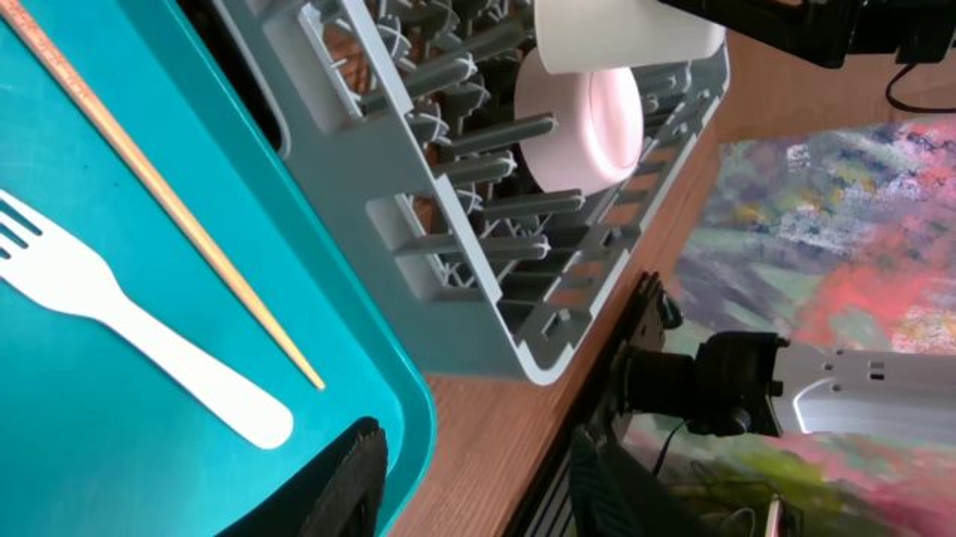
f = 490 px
How far does the hand need to go straight ahead to be even with the teal tray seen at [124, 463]? Tell me briefly. Answer: 0.073m along the approach axis.
Tell me whether the jaws would still fall short of the white fork once pushed 0.11m along their axis. Write 1 for yes and 0 for no. Answer: 0
The white fork is to the right of the end effector, true? Write 1 for yes and 0 for no. Answer: 0
